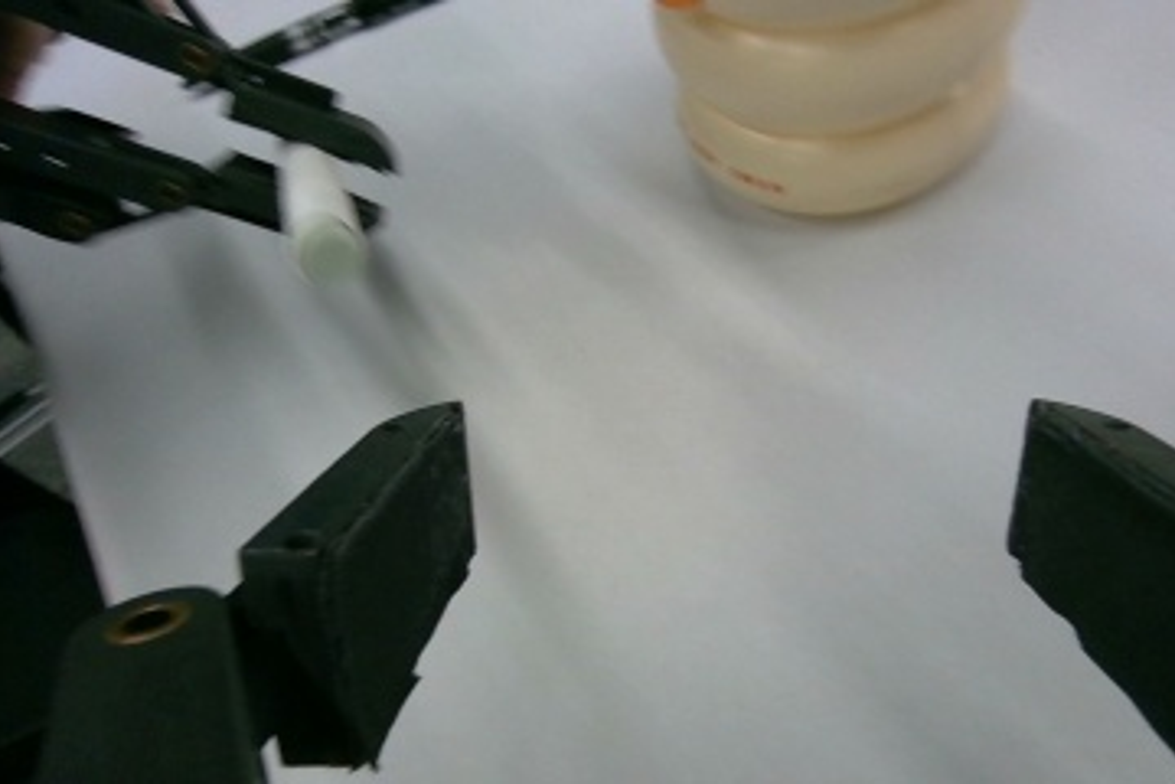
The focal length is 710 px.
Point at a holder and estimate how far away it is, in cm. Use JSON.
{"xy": [833, 112], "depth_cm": 17.9}
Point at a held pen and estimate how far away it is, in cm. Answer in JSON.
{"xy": [324, 223], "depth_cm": 14.8}
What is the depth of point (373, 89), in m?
0.307
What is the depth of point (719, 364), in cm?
20.8
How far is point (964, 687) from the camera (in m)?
0.157
